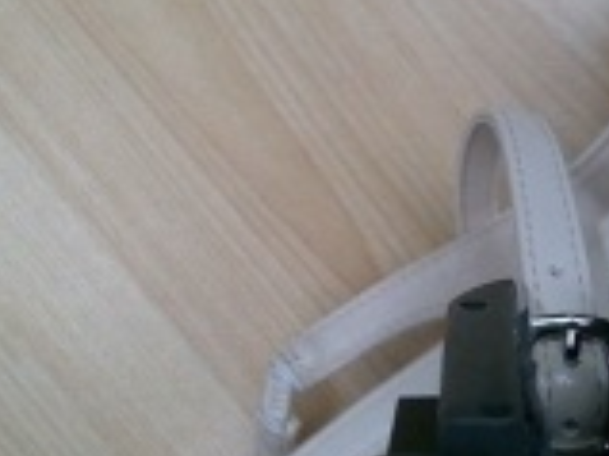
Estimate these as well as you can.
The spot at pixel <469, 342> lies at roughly 9 centimetres from the camera.
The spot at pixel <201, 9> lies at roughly 20 centimetres from the camera.
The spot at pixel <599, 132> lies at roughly 18 centimetres from the camera.
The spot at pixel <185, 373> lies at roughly 19 centimetres from the camera.
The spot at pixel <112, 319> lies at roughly 19 centimetres from the camera.
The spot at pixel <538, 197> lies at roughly 10 centimetres from the camera.
